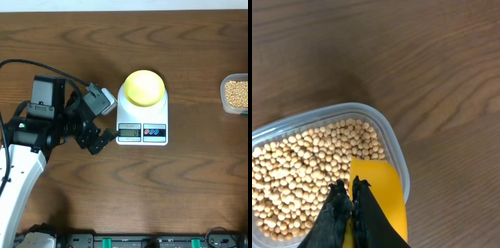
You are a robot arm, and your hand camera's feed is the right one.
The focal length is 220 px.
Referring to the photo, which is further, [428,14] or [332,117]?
[428,14]

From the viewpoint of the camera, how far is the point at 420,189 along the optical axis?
0.926ft

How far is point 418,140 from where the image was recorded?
0.966 ft

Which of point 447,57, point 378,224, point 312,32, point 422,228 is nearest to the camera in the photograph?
point 378,224

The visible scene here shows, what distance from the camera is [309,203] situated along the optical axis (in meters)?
0.206

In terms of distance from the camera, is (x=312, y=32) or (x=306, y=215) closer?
(x=306, y=215)

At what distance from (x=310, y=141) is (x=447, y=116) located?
0.183 meters

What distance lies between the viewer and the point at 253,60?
0.895ft

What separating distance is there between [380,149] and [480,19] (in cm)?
26.1

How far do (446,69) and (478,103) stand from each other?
0.061 m

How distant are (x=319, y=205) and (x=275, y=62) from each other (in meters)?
0.191

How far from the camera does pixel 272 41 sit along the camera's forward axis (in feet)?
0.927

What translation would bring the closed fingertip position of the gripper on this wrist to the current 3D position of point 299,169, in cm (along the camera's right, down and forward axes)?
(-5.9, 0.9, 11.3)

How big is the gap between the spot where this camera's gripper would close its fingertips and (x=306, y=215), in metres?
0.134

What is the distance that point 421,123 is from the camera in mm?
300

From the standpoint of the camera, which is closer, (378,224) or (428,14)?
(378,224)

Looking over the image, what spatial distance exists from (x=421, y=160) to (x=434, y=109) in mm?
69

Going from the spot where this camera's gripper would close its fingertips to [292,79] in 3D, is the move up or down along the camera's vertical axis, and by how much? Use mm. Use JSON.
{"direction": "up", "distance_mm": 92}

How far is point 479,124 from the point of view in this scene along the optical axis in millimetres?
314

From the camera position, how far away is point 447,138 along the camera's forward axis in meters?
0.302

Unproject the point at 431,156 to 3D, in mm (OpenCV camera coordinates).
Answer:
(68, 41, 293)

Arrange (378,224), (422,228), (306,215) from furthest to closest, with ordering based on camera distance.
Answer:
(422,228)
(306,215)
(378,224)

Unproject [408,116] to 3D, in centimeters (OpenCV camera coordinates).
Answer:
(4.1, -1.0, 29.8)

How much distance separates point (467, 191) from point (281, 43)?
30.4 cm

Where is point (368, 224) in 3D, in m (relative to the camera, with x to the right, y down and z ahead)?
(-0.002, 0.029, 0.064)

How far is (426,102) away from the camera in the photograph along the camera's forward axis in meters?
0.307

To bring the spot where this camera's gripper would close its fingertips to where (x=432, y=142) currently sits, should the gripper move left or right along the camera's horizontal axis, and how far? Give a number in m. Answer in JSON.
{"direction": "right", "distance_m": 0.085}
